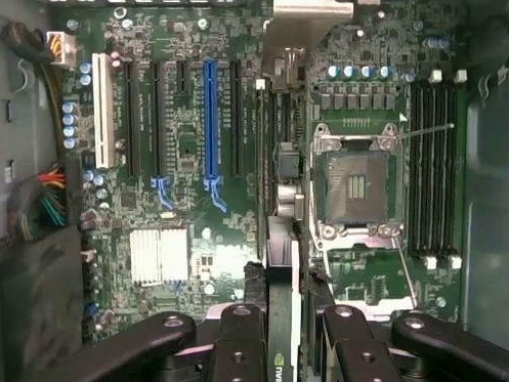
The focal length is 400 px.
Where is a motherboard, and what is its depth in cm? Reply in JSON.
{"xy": [177, 129], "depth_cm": 31.8}
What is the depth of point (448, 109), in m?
0.324
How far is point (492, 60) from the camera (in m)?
0.293
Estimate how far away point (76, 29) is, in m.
0.309
